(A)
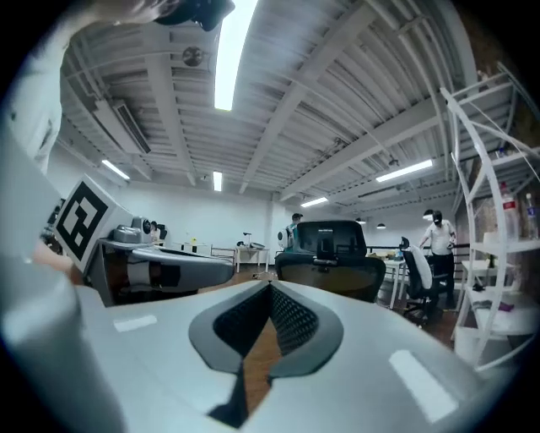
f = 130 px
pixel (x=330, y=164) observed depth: 8.9 feet
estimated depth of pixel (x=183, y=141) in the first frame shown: 7.3 feet
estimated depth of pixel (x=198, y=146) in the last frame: 8.4 feet
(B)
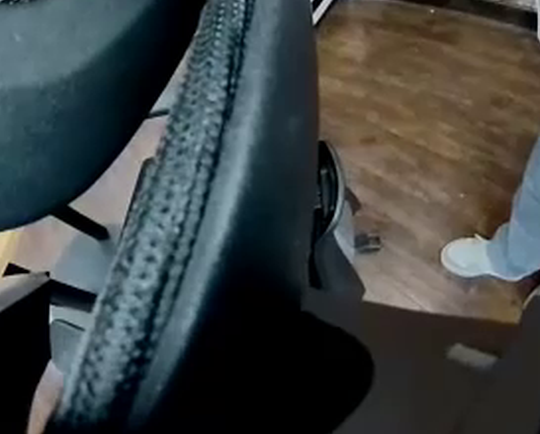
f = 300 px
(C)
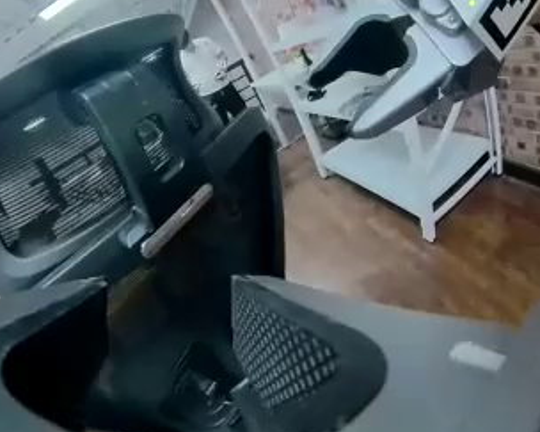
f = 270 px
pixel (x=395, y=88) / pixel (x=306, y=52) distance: 7.5 feet
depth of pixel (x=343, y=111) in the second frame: 4.1 feet
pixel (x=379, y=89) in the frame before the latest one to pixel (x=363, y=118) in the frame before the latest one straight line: 0.5 feet
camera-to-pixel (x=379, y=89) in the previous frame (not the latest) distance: 4.1 feet
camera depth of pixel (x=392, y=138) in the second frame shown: 3.9 feet
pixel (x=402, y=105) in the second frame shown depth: 4.0 feet
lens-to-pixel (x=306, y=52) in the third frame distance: 6.9 feet
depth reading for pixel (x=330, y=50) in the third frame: 0.8 feet
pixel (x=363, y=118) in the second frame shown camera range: 4.0 feet
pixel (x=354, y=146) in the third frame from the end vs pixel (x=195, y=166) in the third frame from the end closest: Pixel (x=354, y=146) in the third frame from the end
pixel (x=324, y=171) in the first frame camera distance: 9.5 feet
